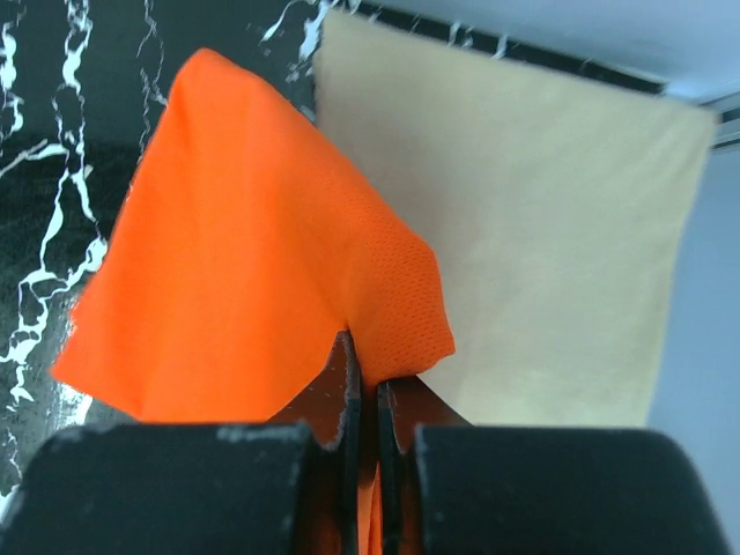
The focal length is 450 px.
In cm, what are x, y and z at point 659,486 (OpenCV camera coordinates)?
(2.0, 1.4, 3.1)

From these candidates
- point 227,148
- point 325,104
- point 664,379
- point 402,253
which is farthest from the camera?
point 664,379

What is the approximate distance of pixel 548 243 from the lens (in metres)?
0.262

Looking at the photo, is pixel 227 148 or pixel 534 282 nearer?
pixel 227 148

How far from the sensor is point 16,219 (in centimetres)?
26.3

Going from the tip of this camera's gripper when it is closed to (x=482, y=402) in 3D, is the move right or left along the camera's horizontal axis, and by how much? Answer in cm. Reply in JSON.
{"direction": "right", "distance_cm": 6.4}

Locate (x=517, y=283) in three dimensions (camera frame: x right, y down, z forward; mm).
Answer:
(82, 1, 261)

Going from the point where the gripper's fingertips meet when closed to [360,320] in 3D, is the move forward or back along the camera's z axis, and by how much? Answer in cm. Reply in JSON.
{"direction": "back", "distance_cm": 3.4}

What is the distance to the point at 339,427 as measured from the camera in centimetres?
7.3

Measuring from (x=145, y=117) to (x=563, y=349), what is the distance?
0.285 meters

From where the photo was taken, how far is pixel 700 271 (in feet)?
1.144

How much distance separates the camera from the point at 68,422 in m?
0.276

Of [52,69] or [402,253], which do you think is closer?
[402,253]

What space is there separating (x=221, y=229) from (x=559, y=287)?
19.1 cm

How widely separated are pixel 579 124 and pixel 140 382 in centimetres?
29.5

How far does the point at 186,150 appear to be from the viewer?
24.0 centimetres

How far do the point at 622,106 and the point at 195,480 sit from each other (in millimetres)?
302

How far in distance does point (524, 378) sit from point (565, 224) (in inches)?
3.64

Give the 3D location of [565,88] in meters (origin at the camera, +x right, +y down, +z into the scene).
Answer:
(0.109, -0.111, 0.256)

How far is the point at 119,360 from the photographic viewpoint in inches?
10.18

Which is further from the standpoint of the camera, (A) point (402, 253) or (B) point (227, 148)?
(B) point (227, 148)

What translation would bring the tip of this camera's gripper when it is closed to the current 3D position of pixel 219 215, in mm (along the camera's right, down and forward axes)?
(-77, -53, 81)

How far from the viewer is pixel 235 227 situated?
0.215 meters

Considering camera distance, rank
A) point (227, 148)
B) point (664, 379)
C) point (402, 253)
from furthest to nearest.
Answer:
point (664, 379), point (227, 148), point (402, 253)

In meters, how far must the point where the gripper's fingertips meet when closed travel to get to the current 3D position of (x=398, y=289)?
0.043

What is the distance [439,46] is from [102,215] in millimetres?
220

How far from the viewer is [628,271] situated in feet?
0.886
